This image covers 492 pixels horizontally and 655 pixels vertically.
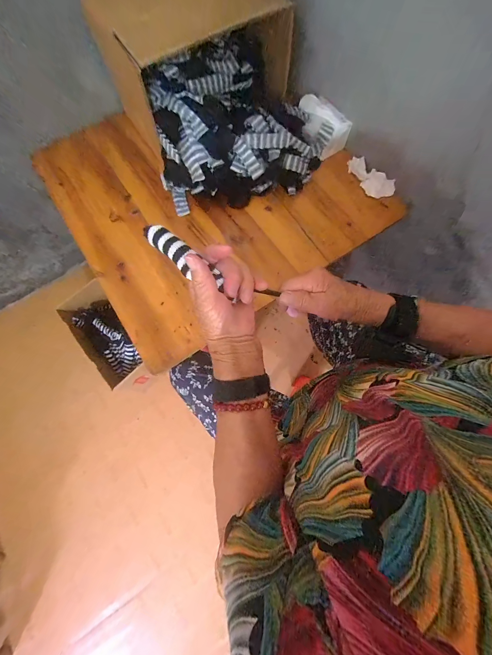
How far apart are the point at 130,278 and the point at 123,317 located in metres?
0.099

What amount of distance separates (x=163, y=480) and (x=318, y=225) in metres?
0.958

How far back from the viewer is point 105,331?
0.821 m

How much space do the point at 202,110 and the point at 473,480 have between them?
748 millimetres

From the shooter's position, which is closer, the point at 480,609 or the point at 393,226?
the point at 480,609

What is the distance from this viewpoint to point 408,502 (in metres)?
0.150

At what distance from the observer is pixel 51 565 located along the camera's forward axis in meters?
0.837

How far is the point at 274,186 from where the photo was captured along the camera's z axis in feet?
2.134

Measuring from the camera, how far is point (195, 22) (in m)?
0.683

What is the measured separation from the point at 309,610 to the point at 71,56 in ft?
3.392

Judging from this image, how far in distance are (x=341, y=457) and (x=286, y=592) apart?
0.316 feet

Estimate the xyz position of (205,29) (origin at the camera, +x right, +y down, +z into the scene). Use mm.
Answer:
(-110, -805, 698)

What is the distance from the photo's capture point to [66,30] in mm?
581

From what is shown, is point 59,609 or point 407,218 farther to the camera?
point 59,609

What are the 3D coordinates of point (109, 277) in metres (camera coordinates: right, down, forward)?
(-0.315, -0.115, 0.598)

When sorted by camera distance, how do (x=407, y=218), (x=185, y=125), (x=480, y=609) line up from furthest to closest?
(x=407, y=218) > (x=185, y=125) > (x=480, y=609)

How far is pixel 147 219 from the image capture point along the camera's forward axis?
2.182 ft

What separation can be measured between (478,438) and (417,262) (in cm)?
64.3

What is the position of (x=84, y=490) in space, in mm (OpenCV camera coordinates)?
(-571, 578, 915)

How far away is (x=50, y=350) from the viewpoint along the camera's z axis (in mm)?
940

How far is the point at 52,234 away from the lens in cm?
94.0

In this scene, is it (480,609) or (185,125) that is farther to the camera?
(185,125)

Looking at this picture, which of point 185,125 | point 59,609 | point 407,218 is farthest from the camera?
point 59,609
